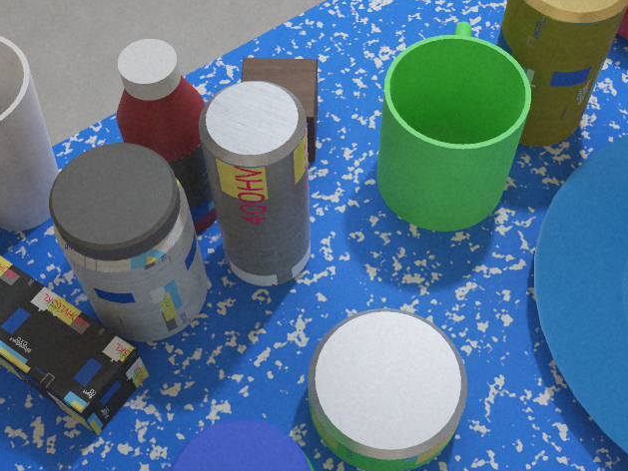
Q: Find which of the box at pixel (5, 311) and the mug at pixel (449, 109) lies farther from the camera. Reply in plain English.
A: The mug, it's more distant.
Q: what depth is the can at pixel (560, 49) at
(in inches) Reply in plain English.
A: 19.4 inches.
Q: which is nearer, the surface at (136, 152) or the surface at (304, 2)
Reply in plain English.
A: It looks like the surface at (136, 152) is nearer.
